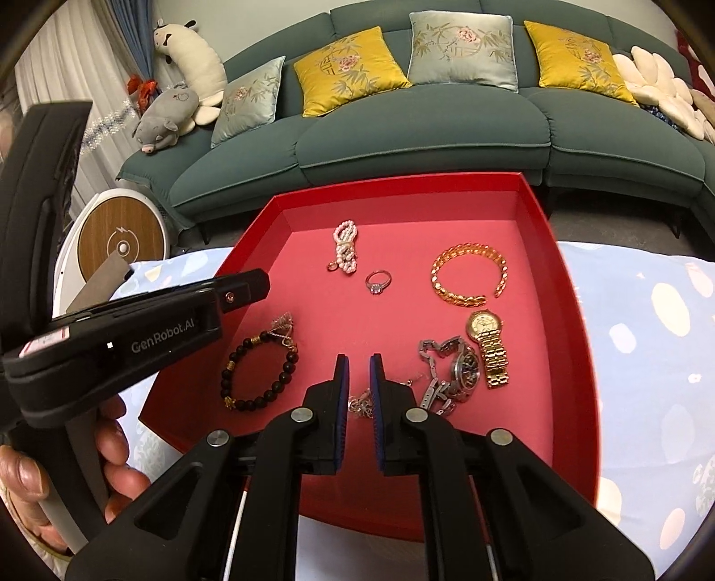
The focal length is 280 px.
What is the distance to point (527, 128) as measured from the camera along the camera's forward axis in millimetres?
488

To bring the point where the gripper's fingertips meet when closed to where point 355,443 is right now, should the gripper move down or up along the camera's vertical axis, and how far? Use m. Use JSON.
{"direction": "down", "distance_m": 0.048}

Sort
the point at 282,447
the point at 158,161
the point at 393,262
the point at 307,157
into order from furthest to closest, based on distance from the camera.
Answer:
the point at 158,161
the point at 307,157
the point at 393,262
the point at 282,447

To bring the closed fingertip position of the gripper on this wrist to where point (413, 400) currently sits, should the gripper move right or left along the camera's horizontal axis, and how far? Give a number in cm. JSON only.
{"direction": "right", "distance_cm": 1.8}

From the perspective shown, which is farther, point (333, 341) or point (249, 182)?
point (249, 182)

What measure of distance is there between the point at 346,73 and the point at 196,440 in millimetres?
1120

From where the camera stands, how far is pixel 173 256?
111.5 cm

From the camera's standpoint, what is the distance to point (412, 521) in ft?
0.32

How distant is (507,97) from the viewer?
1.803ft

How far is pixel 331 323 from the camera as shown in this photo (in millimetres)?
198

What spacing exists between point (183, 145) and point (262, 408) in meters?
1.38

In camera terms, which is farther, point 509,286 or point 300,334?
point 300,334

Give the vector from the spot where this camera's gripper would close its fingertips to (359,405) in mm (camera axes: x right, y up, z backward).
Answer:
(0, -30, -19)

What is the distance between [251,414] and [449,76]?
1087 millimetres

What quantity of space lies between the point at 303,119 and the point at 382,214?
0.84m

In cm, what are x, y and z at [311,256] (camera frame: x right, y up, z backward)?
(-4.4, 3.1, -25.6)

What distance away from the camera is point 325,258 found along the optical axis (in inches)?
9.80

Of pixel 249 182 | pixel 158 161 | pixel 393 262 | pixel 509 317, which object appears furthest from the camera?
pixel 158 161

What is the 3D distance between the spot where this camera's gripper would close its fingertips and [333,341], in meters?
0.06

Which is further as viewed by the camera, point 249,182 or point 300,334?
point 249,182

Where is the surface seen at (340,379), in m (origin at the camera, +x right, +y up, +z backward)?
(-0.007, -0.034, -0.102)

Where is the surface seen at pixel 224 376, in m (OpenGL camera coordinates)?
(-0.100, -0.065, -0.181)

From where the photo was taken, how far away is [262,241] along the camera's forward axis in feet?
0.82

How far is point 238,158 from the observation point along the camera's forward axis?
80.6 cm

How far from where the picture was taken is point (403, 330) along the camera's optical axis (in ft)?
0.59

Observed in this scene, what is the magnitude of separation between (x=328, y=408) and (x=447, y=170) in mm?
689

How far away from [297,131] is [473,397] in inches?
35.17
